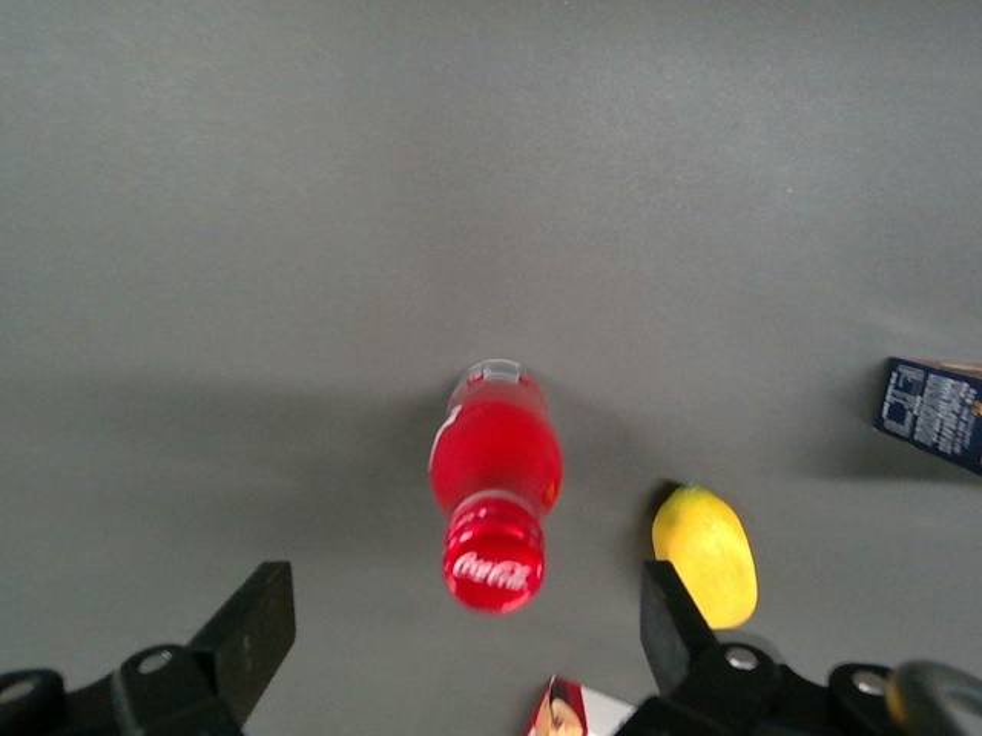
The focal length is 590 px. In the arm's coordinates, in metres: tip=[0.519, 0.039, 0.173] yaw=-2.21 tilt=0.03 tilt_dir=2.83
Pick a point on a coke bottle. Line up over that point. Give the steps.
Coke bottle: at (496, 459)
Going straight down, the gripper lands at: (461, 570)
Error right in the picture ≈ 0.010 m
Error up in the picture ≈ 0.015 m
Picture right, in the arm's axes = (cos(yaw), sin(yaw)) = (cos(-2.21), sin(-2.21)) = (-0.597, -0.803)
Picture up, in the arm's axes = (-sin(yaw), cos(yaw)) = (0.803, -0.597)
Move = error right * picture right + error up * picture up = 0.010 * (-0.597, -0.803) + 0.015 * (0.803, -0.597) = (0.006, -0.017) m
Goal = tip + move = (0.519, 0.039) + (0.006, -0.017) = (0.525, 0.022) m
Length of the move = sqrt(0.006^2 + (-0.017)^2) = 0.018 m
Lined up already (within 0.02 m)? 0.018 < 0.02, so yes
